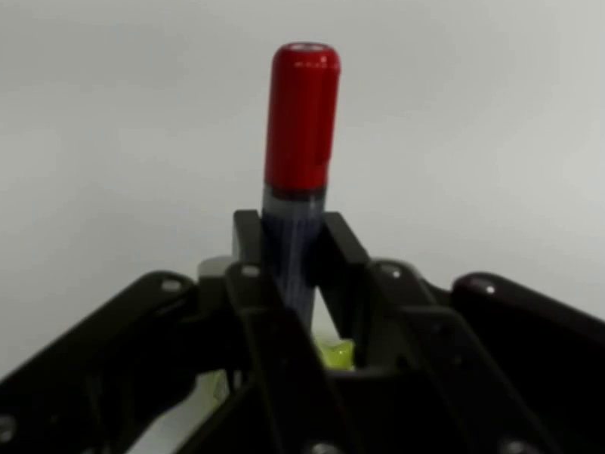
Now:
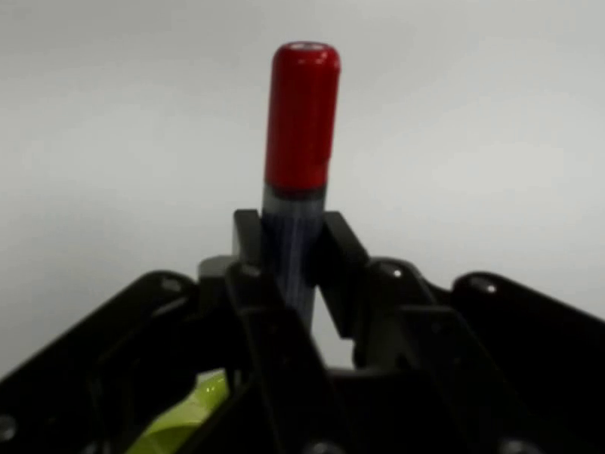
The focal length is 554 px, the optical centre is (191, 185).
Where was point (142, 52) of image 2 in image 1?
[306, 35]
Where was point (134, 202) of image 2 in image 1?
hidden
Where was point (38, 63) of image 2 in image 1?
[209, 49]
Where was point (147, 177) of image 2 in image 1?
hidden
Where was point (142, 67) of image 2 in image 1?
hidden
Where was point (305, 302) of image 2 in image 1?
on the gripper
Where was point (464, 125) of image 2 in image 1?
out of view
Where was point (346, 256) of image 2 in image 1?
on the gripper
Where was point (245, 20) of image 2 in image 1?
out of view
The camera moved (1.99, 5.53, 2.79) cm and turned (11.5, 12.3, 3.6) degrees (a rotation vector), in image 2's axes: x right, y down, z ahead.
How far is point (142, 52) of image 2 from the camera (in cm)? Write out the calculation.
In image 1: (306, 35)
Lens distortion: small
With the camera's turn undone = (306, 35) rotated by (-11.5, -12.3, -3.6) degrees = (178, 149)
Parallax in y = 149 - 52 = 97 px
Pixels from centre = 149 - 185 = -36 px
Depth = (focal length * move down - pixels from centre * move ahead) / parallax = (554 * 5.53 - (-36) * 2.79) / 97 = (3063.62 - (-100.44)) / 97 = 3164.06 / 97 = 32.6 cm
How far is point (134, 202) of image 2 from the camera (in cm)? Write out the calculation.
In image 1: hidden, so can't triangulate
Estimated depth ~ 32.0 cm
